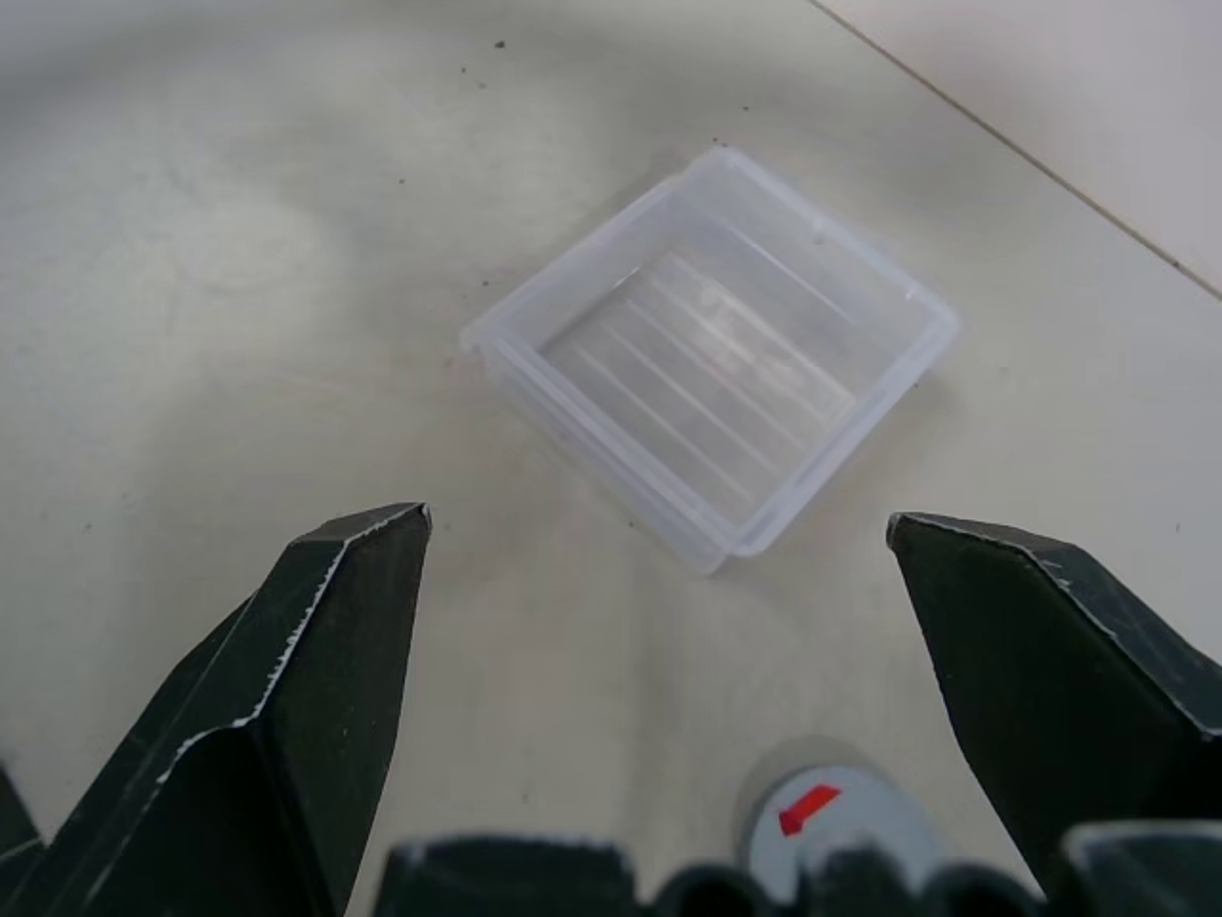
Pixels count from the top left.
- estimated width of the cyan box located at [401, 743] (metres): Not in frame
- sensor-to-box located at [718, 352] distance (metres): 0.25
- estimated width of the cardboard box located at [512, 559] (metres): No cardboard box in this image
